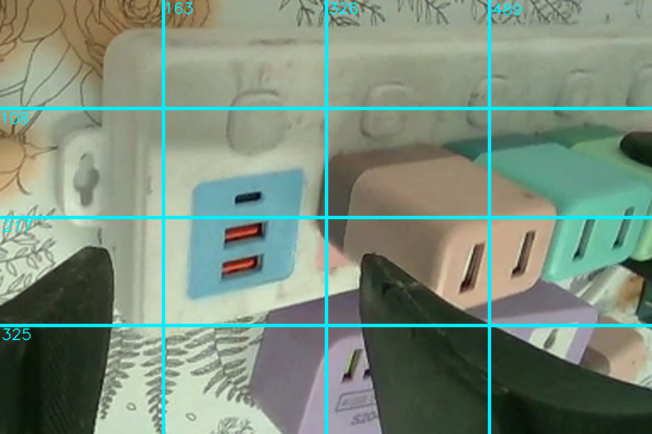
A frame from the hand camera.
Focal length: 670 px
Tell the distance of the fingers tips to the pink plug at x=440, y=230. 4.7 cm
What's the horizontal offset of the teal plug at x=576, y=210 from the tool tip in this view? Right: 8.6 cm
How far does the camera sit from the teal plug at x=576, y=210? 16.8 cm
